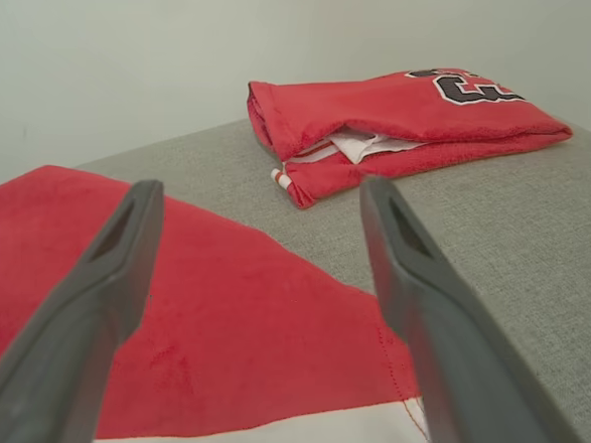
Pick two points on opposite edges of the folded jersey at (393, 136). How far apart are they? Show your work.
Real size ≈ 21.2 cm
Opposite edges: (266, 145), (565, 124)
Size in pixels = √((565 − 266)² + (145 − 124)²) = 300 px
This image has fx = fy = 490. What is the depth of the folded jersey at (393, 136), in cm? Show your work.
Depth = focal length × real size ÷ size in pixels = 490 × 21.2 ÷ 300 = 34.6 cm
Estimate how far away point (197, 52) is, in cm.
60.8
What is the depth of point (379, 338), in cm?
20.6
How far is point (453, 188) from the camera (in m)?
0.315
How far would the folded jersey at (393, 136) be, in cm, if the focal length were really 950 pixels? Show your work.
Depth = focal length × real size ÷ size in pixels = 950 × 21.2 ÷ 300 = 67.1 cm
